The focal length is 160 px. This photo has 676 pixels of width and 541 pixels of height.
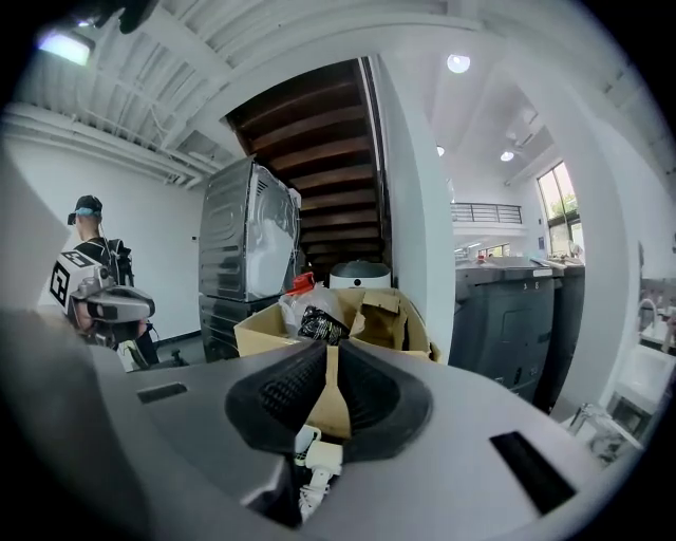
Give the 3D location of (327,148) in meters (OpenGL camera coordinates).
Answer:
(-0.080, 1.125, -1.317)

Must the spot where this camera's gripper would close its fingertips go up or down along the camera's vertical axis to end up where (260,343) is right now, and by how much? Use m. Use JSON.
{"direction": "down", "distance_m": 0.155}

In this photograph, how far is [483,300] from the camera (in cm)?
49.6

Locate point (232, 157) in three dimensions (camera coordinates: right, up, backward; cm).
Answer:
(-138.4, 145.1, -166.7)

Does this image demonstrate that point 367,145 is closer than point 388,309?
No

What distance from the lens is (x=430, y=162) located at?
0.460 metres

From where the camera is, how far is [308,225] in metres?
2.139

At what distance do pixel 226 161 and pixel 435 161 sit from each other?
2.407 meters

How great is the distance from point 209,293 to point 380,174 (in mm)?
1795

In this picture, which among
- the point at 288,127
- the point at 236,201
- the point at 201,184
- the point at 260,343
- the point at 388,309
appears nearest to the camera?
the point at 260,343

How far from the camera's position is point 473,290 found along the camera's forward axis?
537 millimetres

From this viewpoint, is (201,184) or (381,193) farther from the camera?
(201,184)

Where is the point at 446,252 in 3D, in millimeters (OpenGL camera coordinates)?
(350, 46, -448)

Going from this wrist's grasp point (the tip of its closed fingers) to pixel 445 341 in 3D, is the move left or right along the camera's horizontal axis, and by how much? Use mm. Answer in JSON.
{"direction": "right", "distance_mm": 366}

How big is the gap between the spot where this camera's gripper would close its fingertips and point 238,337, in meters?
0.448

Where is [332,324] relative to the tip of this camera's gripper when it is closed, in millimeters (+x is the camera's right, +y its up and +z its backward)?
(-10, -181, -507)

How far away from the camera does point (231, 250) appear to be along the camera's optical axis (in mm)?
780

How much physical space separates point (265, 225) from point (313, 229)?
1450mm

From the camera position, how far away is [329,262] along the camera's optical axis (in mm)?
2641

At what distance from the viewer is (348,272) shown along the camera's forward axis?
1287mm

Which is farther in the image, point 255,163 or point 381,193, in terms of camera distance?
point 381,193

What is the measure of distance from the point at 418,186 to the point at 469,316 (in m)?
0.572

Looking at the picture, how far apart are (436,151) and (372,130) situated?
93.8 cm

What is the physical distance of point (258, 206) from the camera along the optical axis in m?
0.830

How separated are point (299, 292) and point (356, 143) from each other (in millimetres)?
1412

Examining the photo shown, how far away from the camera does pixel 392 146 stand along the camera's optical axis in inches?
40.04

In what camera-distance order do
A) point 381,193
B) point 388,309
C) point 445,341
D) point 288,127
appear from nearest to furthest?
point 445,341 → point 388,309 → point 288,127 → point 381,193
